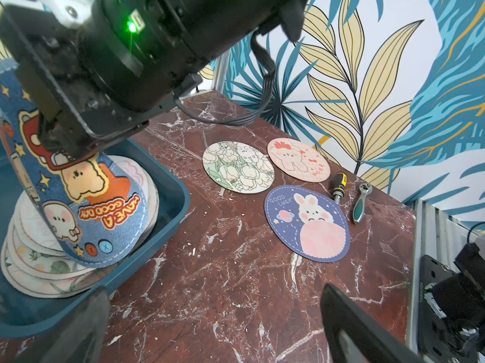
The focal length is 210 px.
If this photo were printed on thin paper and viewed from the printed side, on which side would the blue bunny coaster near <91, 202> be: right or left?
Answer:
left
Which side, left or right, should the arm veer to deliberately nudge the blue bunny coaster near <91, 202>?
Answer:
left
